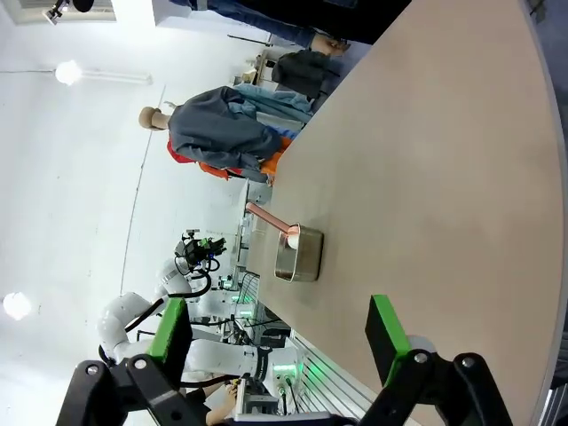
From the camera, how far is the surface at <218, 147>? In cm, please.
About 191.8 cm.

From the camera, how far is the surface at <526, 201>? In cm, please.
About 21.7 cm.

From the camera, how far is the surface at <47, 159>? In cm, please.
About 402.7 cm.

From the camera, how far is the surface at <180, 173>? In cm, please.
About 471.4 cm.

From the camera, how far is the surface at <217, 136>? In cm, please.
About 187.8 cm.

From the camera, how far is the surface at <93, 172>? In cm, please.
About 429.4 cm.

